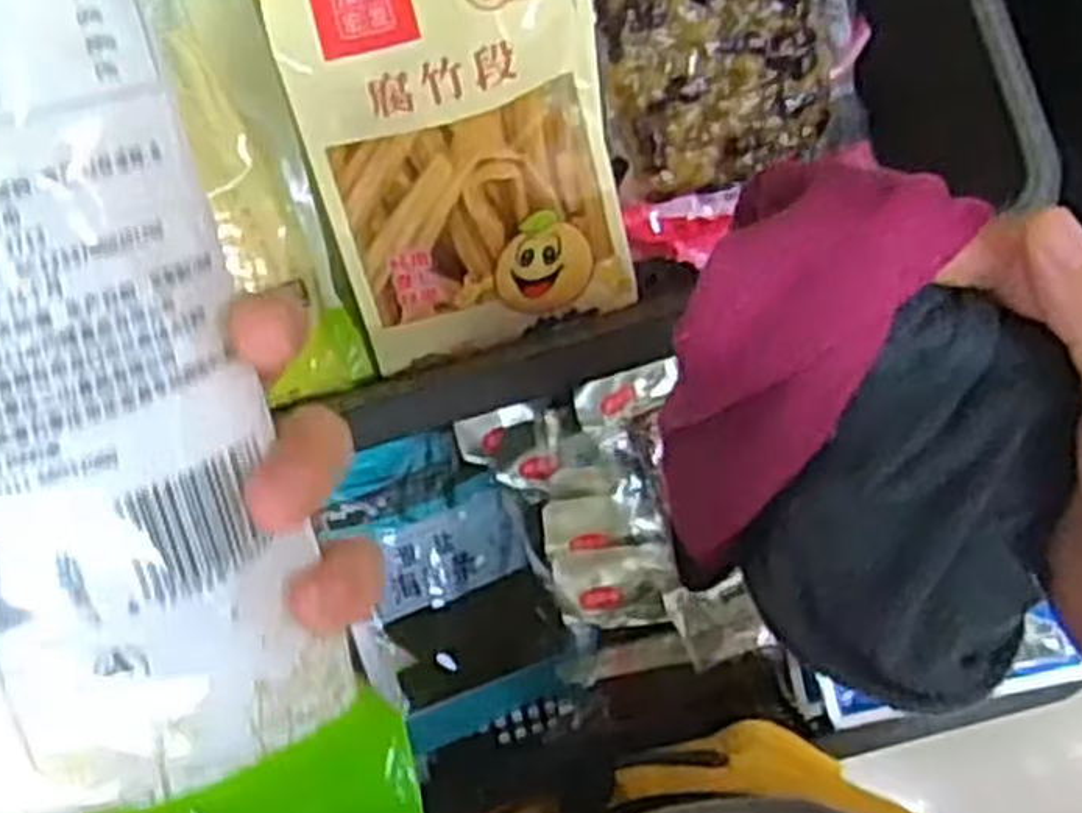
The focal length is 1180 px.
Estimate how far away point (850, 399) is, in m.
0.268
